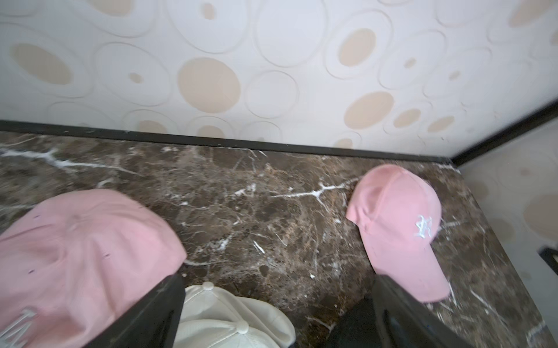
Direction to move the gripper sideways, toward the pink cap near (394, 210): right.
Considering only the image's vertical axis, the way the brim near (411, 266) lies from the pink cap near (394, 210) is down.
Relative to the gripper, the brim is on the right.
